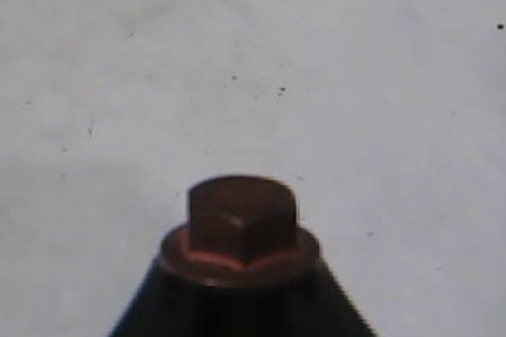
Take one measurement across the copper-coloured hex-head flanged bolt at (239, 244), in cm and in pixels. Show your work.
Physical size ≈ 1.4 cm
Opposite edges: (239, 175), (239, 288)
Apparent size = 288 - 175 = 113 px
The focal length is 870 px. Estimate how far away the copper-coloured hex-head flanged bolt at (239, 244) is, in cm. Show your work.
Depth = focal length × physical size / apparent size = 870 × 1.4 / 113 = 10.8 cm
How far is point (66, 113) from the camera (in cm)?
27.3
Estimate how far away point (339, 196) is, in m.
0.265
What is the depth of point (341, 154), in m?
0.273
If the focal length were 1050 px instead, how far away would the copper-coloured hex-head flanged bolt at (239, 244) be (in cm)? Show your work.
Depth = focal length × physical size / apparent size = 1050 × 1.4 / 113 = 13.0 cm
